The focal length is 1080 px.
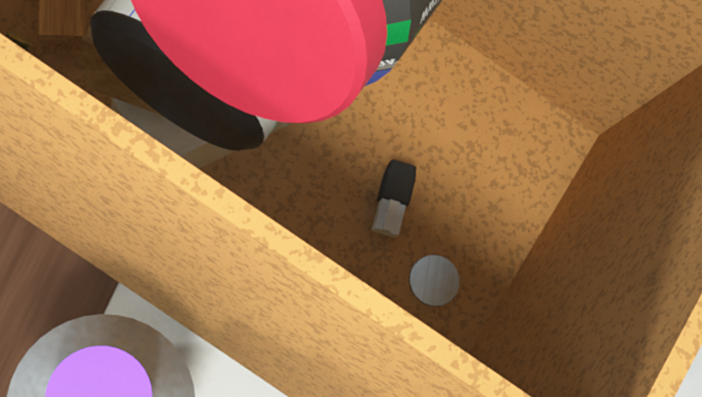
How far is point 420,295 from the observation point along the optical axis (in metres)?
0.50

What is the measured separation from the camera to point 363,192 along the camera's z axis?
0.51 meters

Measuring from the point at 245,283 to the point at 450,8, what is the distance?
9.43 inches

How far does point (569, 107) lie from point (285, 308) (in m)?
0.26

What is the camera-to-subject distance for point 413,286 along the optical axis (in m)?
0.50

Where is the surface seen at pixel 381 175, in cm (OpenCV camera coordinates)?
(1.4, -1.1, 51.2)

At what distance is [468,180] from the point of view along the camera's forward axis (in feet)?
1.71

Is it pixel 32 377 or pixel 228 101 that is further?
pixel 32 377

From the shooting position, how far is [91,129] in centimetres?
27.2

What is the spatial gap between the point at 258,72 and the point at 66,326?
124mm

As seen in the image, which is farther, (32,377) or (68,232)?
(68,232)

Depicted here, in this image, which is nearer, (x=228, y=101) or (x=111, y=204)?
(x=228, y=101)

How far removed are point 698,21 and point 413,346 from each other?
0.22 metres

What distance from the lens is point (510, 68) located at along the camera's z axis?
0.53 meters

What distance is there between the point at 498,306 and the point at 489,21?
134 millimetres

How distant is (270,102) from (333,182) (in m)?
0.21

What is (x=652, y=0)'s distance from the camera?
0.43 m

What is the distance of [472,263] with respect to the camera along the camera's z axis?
511mm

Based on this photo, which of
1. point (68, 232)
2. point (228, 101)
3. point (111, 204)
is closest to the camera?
point (228, 101)

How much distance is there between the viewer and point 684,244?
0.33m

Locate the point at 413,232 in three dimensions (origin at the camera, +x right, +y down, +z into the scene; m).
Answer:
(0.029, 0.016, 0.509)

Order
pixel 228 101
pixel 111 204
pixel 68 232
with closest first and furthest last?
pixel 228 101
pixel 111 204
pixel 68 232

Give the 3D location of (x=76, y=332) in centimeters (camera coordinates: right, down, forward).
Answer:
(-8.9, 4.4, 35.1)
